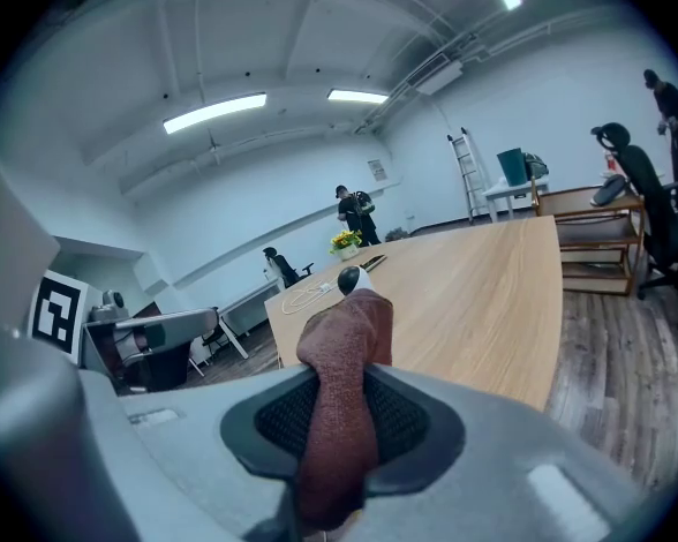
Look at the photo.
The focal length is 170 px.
- Between the surface at (289, 356) and the surface at (203, 150), how far is it?
- 3.51 meters
- Which is nearer in depth, the surface at (203, 374) or the surface at (288, 133)?
- the surface at (203, 374)
- i need the depth for the surface at (281, 241)
- 3.13 meters
- Checking: how far is the surface at (281, 241) from the surface at (203, 374)?
- 2.60 meters
- the camera and the surface at (468, 142) less than 1.1 meters apart?
- no
- Find the distance between the surface at (284, 205) and the camera.
- 3.10 meters
- Not the pixel distance, the real one: how far is the surface at (468, 142) from the surface at (284, 205)?
- 3.83 meters
